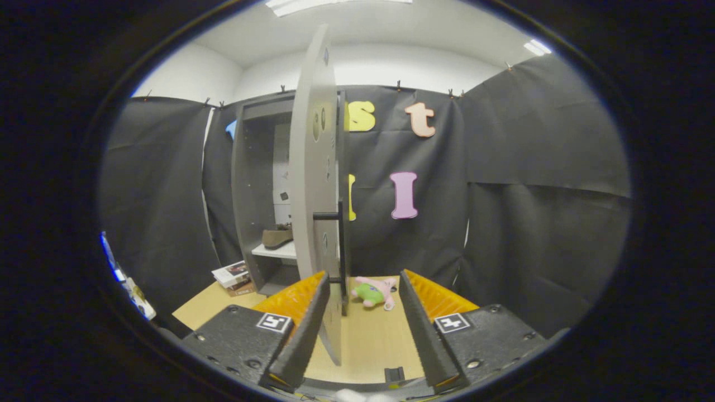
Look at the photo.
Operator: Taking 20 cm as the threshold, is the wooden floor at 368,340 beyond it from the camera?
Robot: yes
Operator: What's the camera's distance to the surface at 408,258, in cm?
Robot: 117.4
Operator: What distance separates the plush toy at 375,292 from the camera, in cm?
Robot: 71.8
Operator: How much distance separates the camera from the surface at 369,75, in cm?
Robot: 100.5
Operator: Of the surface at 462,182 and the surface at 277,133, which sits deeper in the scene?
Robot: surface at 462,182
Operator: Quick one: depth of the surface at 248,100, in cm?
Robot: 95.5
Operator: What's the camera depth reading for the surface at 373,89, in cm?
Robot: 100.2
